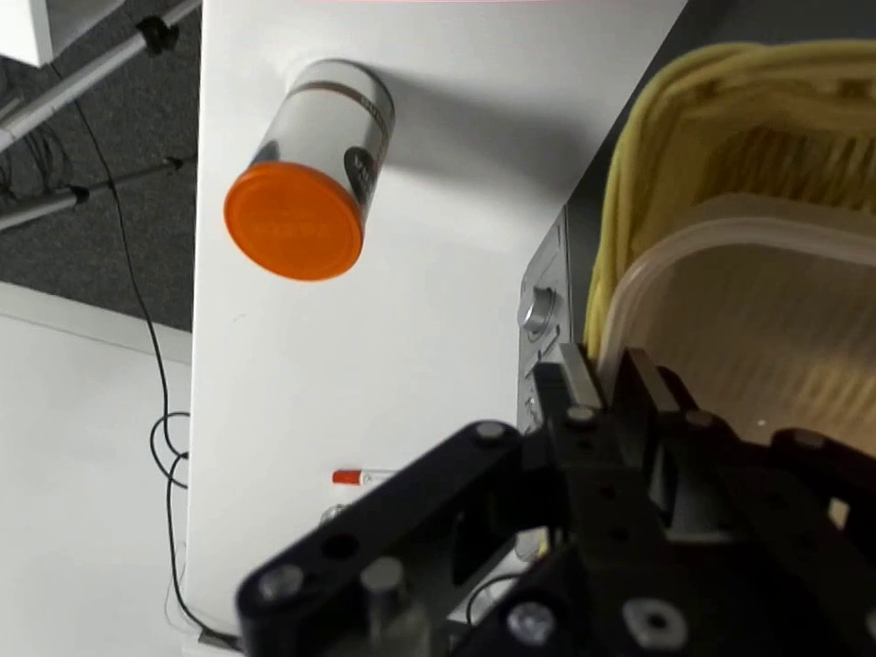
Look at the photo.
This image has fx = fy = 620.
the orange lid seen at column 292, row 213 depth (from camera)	0.336 metres
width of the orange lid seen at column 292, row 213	0.075 metres
